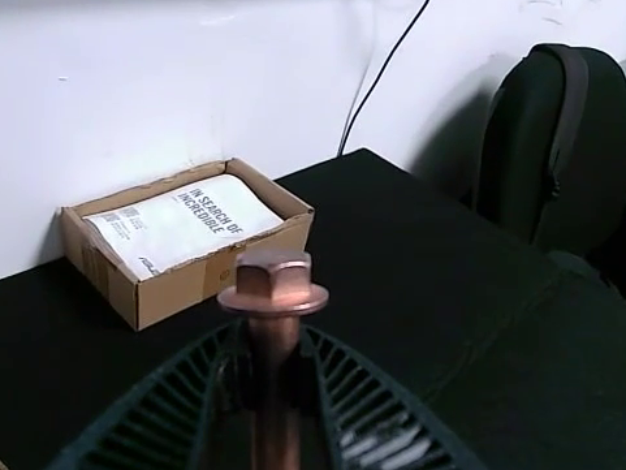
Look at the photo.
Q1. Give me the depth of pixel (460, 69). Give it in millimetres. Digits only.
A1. 891

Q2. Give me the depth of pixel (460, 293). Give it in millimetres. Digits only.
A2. 584

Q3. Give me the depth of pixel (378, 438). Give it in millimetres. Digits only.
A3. 91

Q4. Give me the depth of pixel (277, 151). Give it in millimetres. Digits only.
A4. 657

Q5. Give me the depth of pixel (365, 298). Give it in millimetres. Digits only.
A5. 547

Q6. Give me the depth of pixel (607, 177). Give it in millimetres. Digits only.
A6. 1071

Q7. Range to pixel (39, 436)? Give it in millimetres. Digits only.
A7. 368

